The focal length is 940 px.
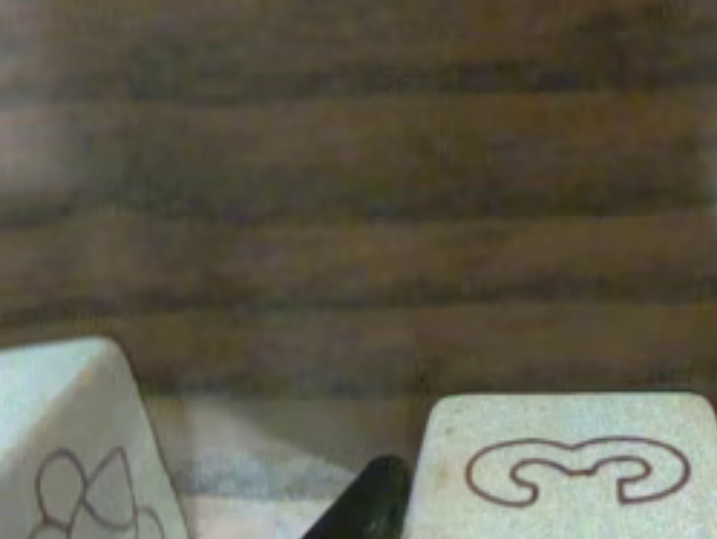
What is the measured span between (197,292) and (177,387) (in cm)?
1.1

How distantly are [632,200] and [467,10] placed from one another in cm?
2.4

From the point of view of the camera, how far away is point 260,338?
102 millimetres

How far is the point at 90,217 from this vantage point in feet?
0.327

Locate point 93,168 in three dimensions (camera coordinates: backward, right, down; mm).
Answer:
(-97, -25, -10)

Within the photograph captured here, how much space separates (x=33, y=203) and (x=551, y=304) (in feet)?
0.171

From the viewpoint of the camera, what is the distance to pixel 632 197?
3.49 inches

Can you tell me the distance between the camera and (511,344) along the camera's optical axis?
0.097m

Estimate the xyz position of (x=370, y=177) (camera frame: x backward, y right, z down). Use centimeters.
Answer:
(-9.3, 0.1, -0.9)

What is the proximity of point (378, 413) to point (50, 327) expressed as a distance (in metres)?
0.035

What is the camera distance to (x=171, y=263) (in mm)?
100

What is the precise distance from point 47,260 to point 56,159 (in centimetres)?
1.1

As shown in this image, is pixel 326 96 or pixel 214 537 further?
pixel 214 537

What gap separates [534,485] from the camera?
0.083 meters

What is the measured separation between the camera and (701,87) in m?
0.083

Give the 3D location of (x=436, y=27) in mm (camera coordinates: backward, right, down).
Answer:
(-86, 7, -22)

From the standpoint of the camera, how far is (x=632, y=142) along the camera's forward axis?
3.41 inches

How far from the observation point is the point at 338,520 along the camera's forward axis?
0.084 meters
